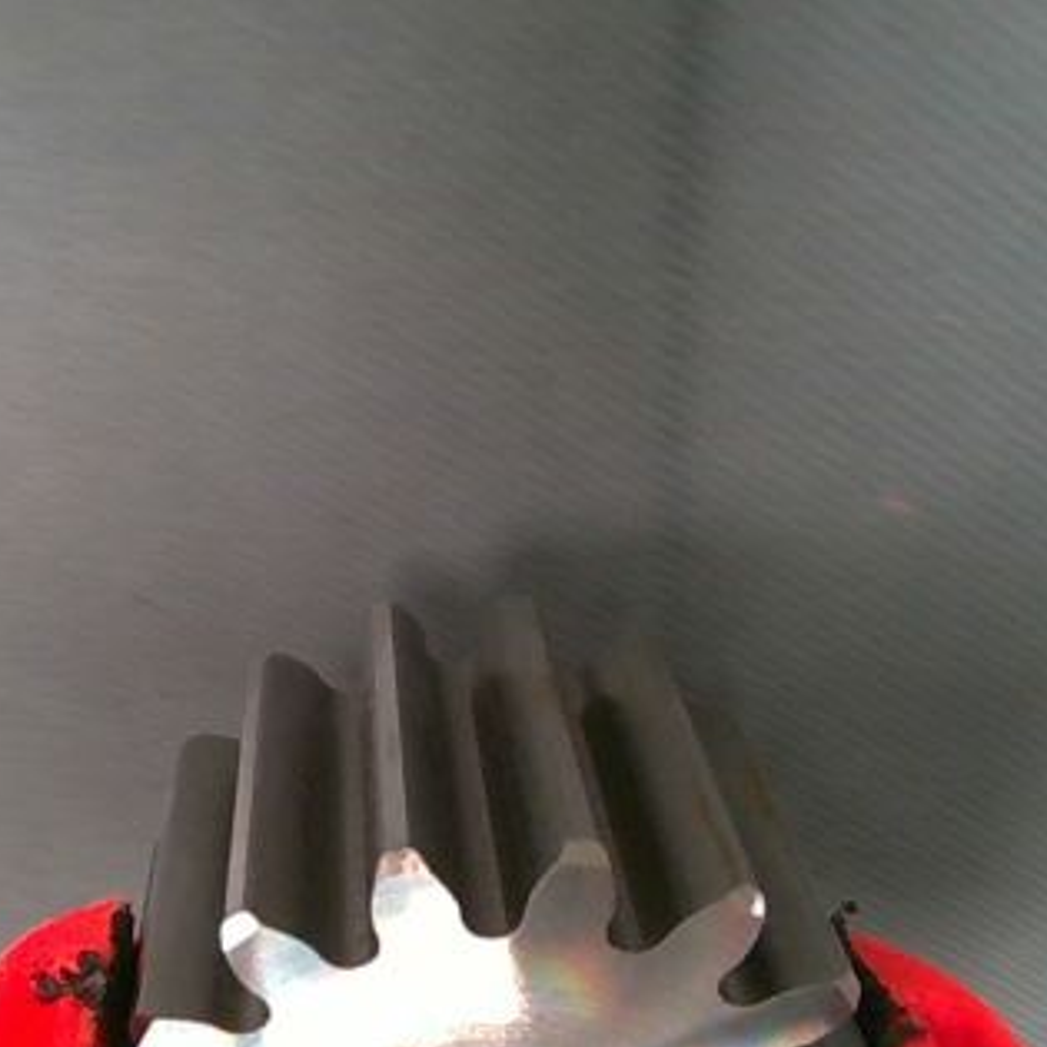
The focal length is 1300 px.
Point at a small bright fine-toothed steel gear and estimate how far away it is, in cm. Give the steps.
Pixel: (500, 992)
Opposite edges: (140, 948), (852, 1012)
Size in the image = √((852 - 140)² + (1012 - 948)²) = 715 px
Physical size ≈ 4.3 cm
Depth = focal length × physical size / size in the image = 1300 × 4.3 / 715 = 7.8 cm
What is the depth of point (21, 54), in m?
0.09
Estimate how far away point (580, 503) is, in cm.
10.8
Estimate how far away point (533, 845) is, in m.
0.07
